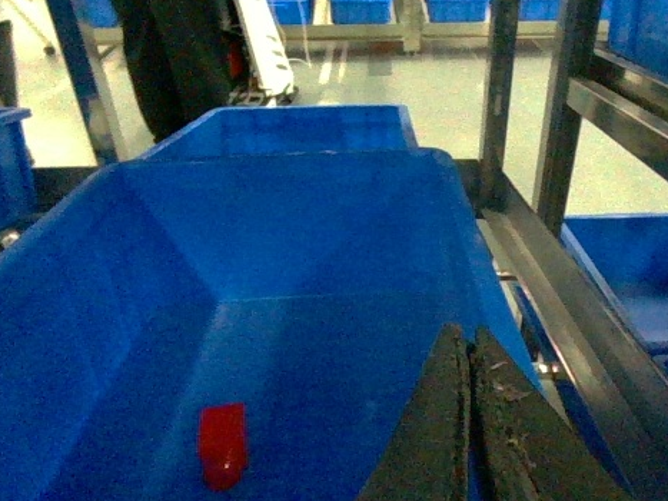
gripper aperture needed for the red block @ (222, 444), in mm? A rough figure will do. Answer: 33 millimetres
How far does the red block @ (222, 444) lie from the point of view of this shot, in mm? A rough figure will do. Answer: 397 millimetres
